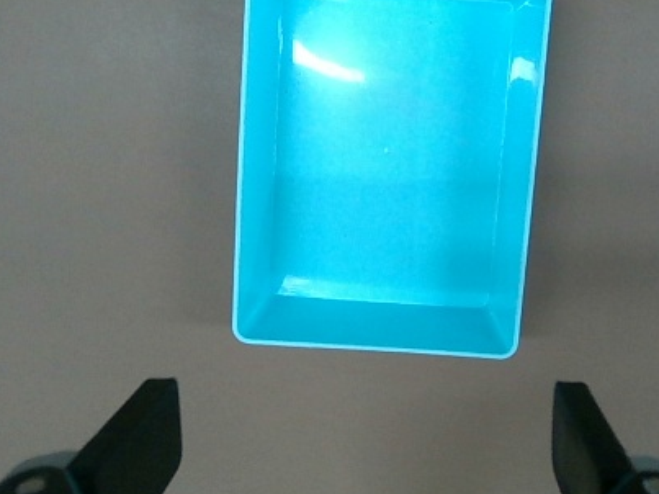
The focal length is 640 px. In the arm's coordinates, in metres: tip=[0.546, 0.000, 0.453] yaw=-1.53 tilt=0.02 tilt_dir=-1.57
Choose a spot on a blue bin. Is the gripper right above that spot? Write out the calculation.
Blue bin: pixel (255, 154)
Spot straight below the gripper: (387, 201)
Gap right in the picture ≈ -0.113 m
Gap up in the picture ≈ 0.052 m
Picture right, in the arm's axes = (cos(yaw), sin(yaw)) = (cos(-1.53), sin(-1.53)) = (0.041, -0.999)
Picture up, in the arm's axes = (-sin(yaw), cos(yaw)) = (0.999, 0.041)
Move = gap right × picture right + gap up × picture up = -0.113 × (0.041, -0.999) + 0.052 × (0.999, 0.041) = (0.047, 0.115) m
Target = tip + move = (0.546, 0.000) + (0.047, 0.115) = (0.593, 0.115) m
Distance to move = √(0.047² + 0.115²) = 0.124 m
Lined up (within 0.02 m)? 0.124 ≥ 0.02, so no
